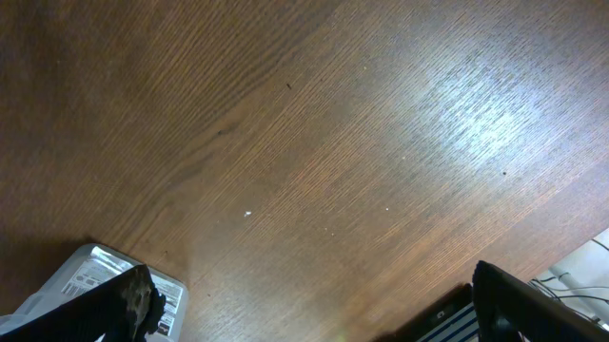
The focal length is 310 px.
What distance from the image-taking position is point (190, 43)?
225 millimetres

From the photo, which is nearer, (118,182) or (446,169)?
(118,182)

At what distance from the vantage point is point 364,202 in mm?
298

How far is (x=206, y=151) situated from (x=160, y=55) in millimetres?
81

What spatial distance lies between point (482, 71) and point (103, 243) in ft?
1.226

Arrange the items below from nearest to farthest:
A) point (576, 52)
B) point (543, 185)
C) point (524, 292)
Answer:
point (524, 292) < point (576, 52) < point (543, 185)

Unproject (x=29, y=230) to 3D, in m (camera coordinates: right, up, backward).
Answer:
(-0.248, -0.055, -0.279)

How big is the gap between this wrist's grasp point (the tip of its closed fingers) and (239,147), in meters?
0.184

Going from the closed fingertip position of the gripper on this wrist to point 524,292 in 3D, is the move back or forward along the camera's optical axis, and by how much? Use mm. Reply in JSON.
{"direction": "back", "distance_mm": 22}

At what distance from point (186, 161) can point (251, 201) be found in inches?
2.67

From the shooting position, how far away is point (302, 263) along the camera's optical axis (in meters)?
0.324

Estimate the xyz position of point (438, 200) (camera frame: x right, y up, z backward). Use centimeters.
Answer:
(13.5, -3.1, -30.5)

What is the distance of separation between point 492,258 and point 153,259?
1.199ft

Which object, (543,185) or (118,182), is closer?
(118,182)

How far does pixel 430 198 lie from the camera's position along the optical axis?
11.92 inches

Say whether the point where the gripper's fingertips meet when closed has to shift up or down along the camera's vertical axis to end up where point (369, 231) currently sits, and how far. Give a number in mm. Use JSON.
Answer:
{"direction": "down", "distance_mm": 28}

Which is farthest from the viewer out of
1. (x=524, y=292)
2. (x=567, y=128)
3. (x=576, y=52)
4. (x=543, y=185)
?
(x=543, y=185)

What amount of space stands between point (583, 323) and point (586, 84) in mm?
300

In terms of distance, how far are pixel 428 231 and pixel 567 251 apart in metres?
0.179

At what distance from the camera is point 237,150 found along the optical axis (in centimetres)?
26.4

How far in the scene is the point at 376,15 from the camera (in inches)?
8.99

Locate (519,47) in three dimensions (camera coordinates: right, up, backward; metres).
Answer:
(0.176, 0.099, -0.248)

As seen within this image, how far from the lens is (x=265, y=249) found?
1.024 ft

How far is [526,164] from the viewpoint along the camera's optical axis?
0.296 meters

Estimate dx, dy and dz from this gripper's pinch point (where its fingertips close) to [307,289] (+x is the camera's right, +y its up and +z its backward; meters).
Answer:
(0.007, -0.097, -0.246)

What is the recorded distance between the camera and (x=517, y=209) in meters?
0.319

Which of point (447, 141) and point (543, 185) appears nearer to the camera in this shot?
point (447, 141)
